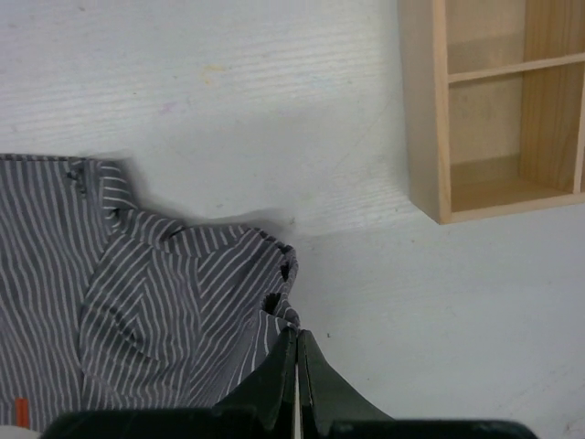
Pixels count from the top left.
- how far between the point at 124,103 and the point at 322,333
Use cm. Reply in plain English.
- The distance from the point at 124,103 to the point at 322,333 is 24.1 cm.
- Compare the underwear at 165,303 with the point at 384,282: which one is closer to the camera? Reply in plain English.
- Between the point at 384,282 and the underwear at 165,303, the nearer to the camera turns out to be the underwear at 165,303.
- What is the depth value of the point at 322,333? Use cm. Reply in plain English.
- Measured from the camera, the point at 322,333 is 32.6 cm away.
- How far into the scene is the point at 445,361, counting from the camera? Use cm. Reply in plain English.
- The point at 445,361 is at a depth of 35.0 cm.
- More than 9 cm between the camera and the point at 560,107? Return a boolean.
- true
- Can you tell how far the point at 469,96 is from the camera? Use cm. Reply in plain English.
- The point at 469,96 sits 22.5 cm from the camera.
